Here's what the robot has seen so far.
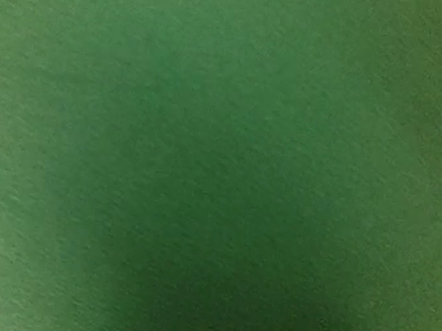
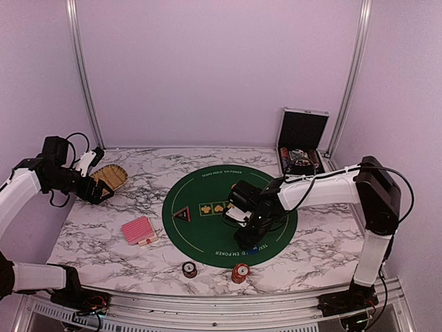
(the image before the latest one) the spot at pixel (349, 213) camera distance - 8.5 centimetres
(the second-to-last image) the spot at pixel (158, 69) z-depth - 7.7 centimetres
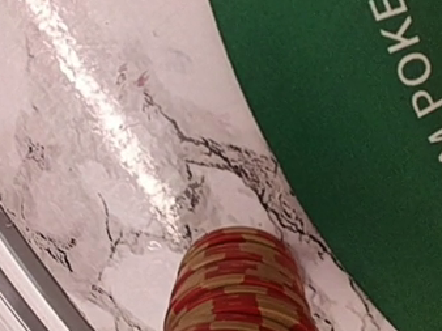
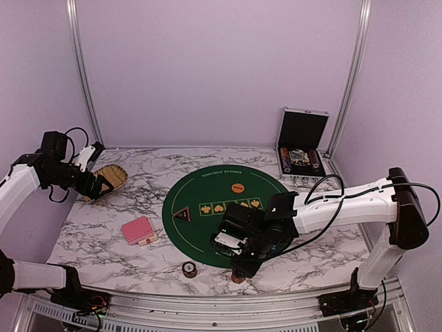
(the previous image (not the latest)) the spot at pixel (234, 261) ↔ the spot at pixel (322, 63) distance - 5.9 centimetres
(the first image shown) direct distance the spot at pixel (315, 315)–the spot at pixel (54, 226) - 5.6 centimetres
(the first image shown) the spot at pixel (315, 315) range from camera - 9.0 centimetres
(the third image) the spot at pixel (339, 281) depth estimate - 13.9 centimetres
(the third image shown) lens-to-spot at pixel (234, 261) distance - 11.7 centimetres
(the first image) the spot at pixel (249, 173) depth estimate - 8.2 centimetres
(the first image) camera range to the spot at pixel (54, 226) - 8.3 centimetres
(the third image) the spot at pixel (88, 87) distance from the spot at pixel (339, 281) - 10.0 centimetres
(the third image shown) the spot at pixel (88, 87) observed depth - 13.1 centimetres
